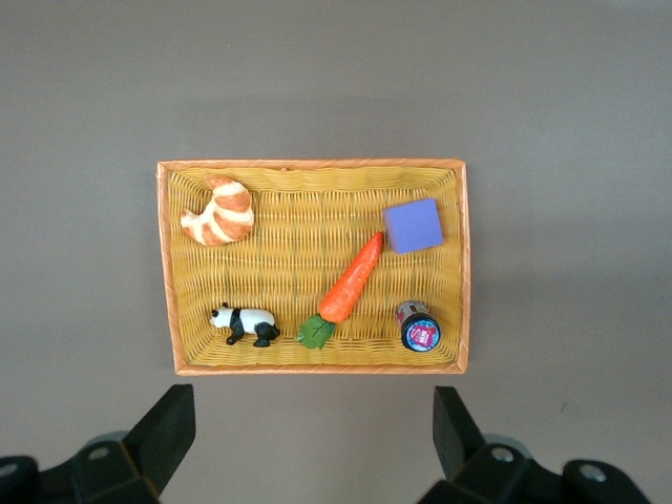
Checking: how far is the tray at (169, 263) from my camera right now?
21 inches

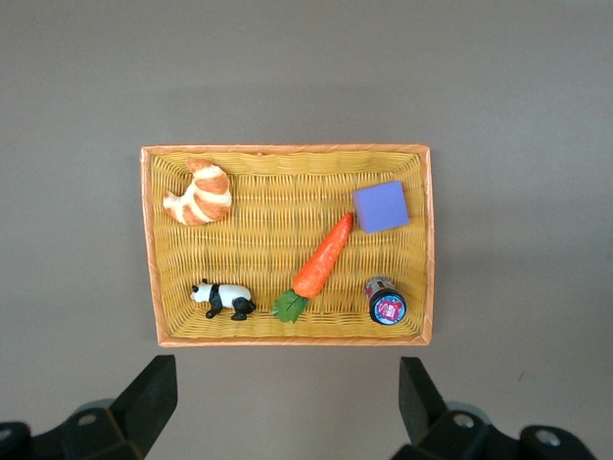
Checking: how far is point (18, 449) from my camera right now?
4 inches

